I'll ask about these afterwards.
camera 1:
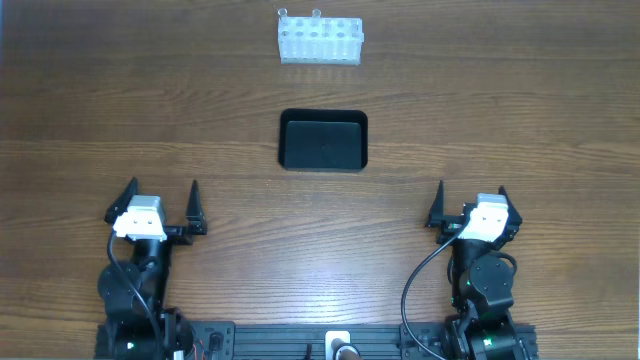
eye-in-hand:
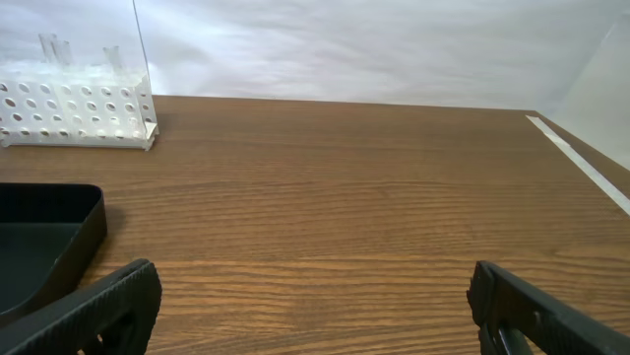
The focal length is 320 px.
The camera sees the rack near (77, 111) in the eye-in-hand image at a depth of 39.4cm.
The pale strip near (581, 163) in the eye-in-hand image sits 51.3cm from the camera.
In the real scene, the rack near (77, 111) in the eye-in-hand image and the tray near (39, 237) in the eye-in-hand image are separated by 17.7cm, point to point.
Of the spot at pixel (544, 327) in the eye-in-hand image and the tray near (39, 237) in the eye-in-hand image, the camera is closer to the spot at pixel (544, 327) in the eye-in-hand image.
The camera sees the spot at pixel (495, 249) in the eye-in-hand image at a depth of 33.7cm.
